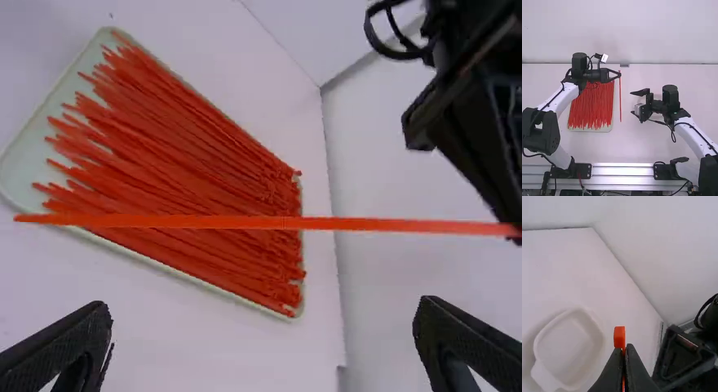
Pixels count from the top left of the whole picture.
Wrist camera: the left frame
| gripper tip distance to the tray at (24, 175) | 25.4cm |
